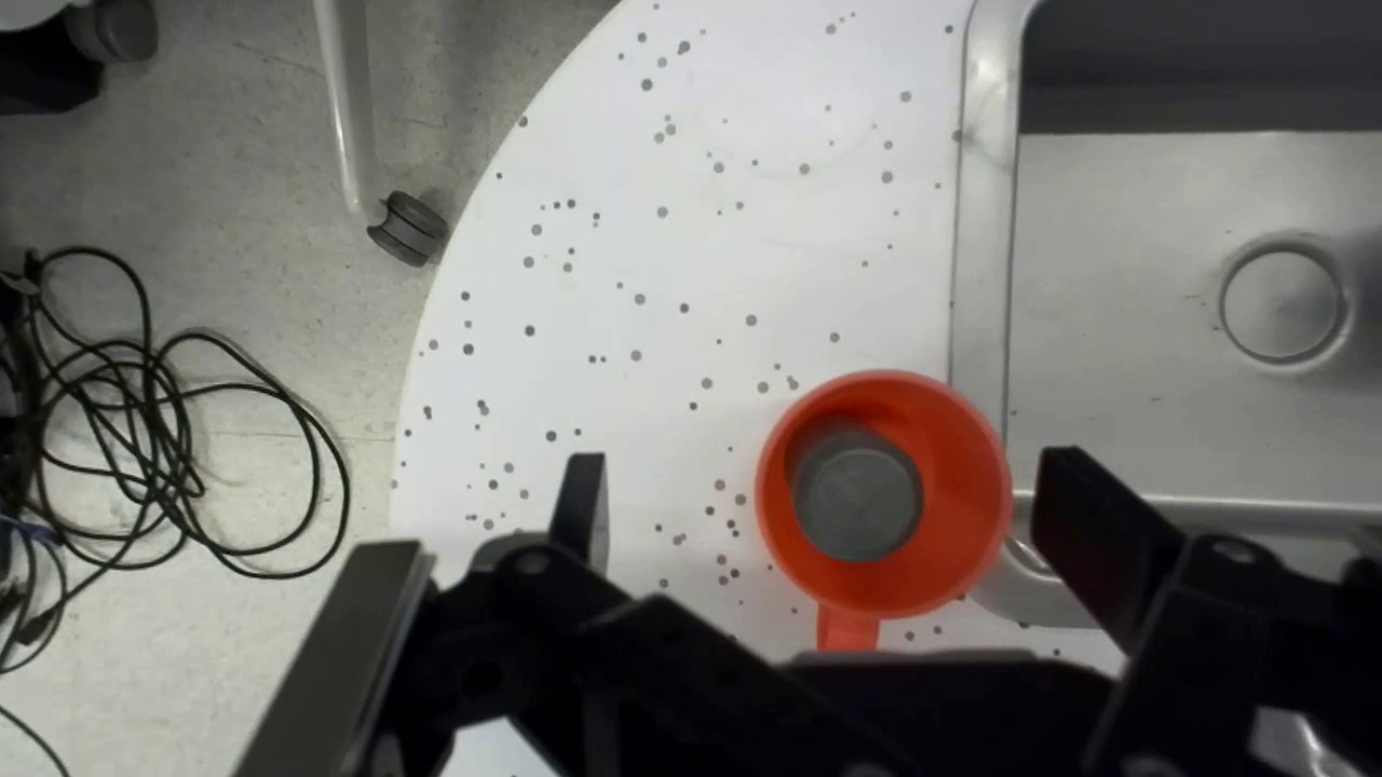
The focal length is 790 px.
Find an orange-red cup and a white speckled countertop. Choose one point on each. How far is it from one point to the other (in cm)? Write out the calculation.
Orange-red cup: at (966, 507), depth ≈ 19.0 cm
White speckled countertop: at (604, 281), depth ≈ 23.1 cm
Offset across the image ≈ 10.9 cm
Depth offset = 23.1 - 19.0 = 4.1 cm
Total distance = sqrt(offset across the image^2 + depth offset^2) = sqrt(10.9^2 + 4.1^2) = 11.6 cm
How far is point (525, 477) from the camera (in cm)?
23.7
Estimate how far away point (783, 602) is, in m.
0.232
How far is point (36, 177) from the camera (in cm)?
87.9
